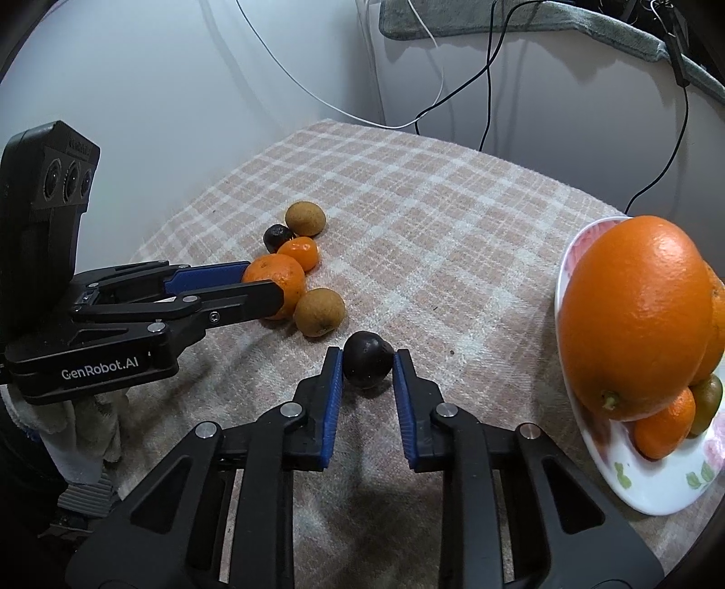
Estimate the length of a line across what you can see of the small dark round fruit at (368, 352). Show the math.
Real size ≈ 2.5 cm
Endpoints: (363, 388), (371, 332)
Size in the image = √((371 - 363)² + (388 - 332)²) = 57 px
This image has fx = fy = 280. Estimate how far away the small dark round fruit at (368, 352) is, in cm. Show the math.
Depth = focal length · real size / size in the image = 280 · 2.5 / 57 = 12.3 cm
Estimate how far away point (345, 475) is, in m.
0.103
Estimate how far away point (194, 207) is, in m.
0.289
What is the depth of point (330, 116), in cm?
40.8
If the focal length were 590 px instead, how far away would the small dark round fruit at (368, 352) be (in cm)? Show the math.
Depth = focal length · real size / size in the image = 590 · 2.5 / 57 = 25.9 cm
